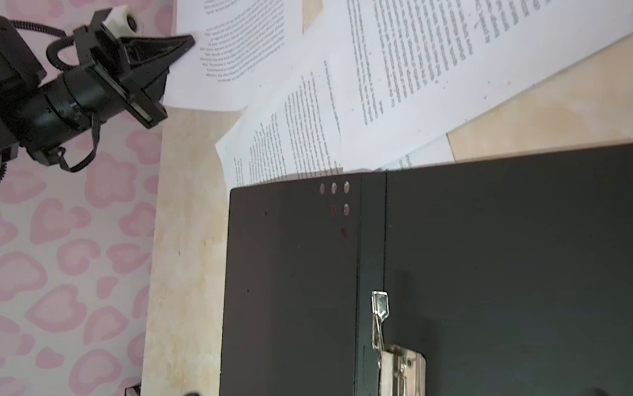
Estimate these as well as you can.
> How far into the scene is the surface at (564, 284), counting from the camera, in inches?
I'd say 5.9 in.
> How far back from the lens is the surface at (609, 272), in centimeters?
Close to 13.5 cm.
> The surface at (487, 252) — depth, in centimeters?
Its depth is about 18.2 cm.
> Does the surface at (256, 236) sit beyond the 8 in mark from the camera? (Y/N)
Y
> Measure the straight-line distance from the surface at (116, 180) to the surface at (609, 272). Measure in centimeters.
They're about 77.1 cm apart.
